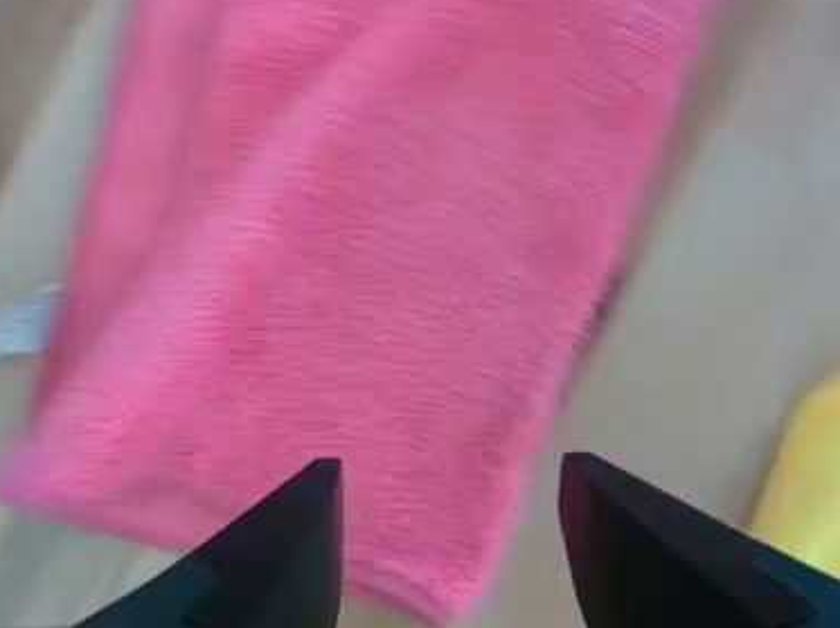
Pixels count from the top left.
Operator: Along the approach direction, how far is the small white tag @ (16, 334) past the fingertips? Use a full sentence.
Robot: The forward distance from the fingertips along the tool axis to the small white tag @ (16, 334) is 0.105 m.
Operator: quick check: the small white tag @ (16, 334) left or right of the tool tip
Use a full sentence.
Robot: In the photo, the small white tag @ (16, 334) is found to the left of the gripper.
